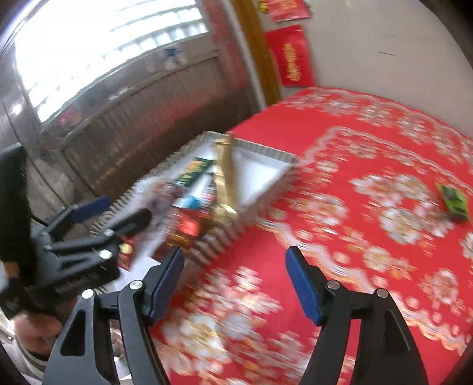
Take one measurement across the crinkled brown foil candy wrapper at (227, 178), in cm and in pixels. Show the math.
Real size ≈ 3.1 cm
Endpoints: (214, 178), (236, 178)
Apparent size = 236 − 214 = 22 px
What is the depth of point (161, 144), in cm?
53.4
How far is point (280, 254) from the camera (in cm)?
18.3
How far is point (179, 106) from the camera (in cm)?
51.4
